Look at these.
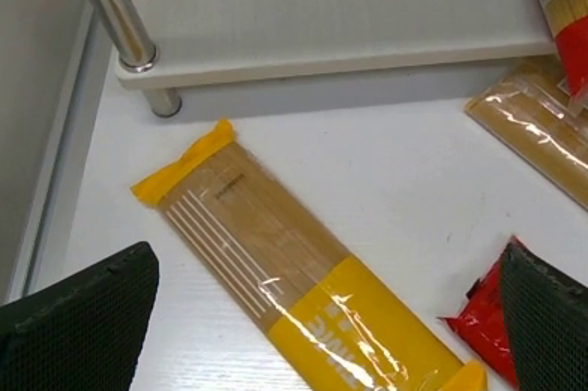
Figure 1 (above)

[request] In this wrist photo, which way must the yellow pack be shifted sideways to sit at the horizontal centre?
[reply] left
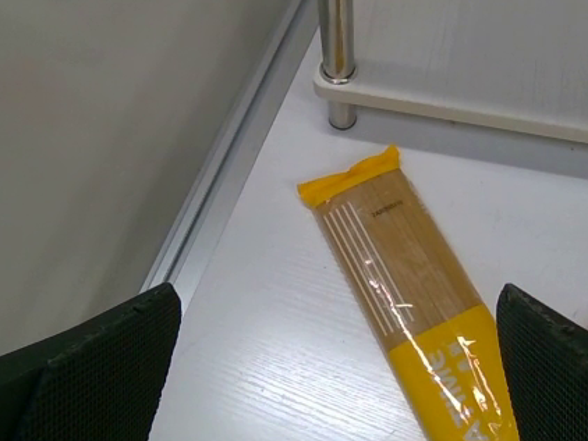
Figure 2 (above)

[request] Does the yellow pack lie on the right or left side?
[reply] right
